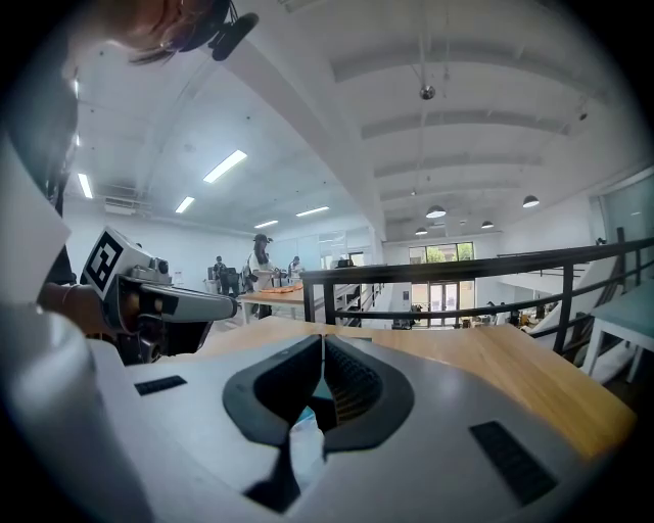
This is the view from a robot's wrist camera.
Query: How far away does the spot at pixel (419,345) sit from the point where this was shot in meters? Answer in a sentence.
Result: The depth at the spot at pixel (419,345) is 0.44 m.
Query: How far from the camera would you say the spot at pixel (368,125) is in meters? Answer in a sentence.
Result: Seen from the camera, the spot at pixel (368,125) lies at a depth of 2.42 m.
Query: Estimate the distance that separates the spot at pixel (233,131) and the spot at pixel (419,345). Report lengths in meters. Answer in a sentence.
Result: A string stretched from the spot at pixel (233,131) to the spot at pixel (419,345) would measure 3.82 m.
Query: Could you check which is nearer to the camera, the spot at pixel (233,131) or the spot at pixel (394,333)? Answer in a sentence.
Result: Of the spot at pixel (233,131) and the spot at pixel (394,333), the one in front from the camera's view is the spot at pixel (394,333).
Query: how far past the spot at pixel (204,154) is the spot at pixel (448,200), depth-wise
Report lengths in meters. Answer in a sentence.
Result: Subtracting the depth of the spot at pixel (204,154) from that of the spot at pixel (448,200) gives 2.43 m.
